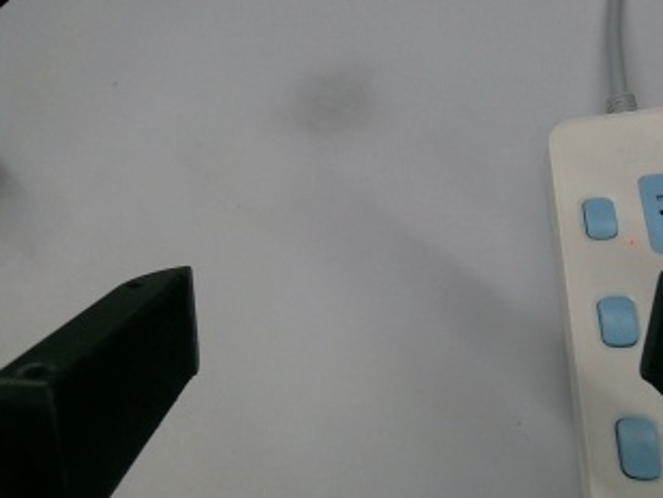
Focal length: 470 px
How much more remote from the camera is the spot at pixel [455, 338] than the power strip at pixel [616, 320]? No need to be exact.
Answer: by 5 centimeters
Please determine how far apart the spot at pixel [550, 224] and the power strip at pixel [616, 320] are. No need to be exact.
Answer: Around 6 centimeters.
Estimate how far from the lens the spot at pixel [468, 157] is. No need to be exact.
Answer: 24 centimeters.
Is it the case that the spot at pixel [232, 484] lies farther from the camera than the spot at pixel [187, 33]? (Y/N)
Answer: N.
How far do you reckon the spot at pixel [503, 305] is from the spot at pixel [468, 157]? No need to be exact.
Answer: approx 8 centimeters
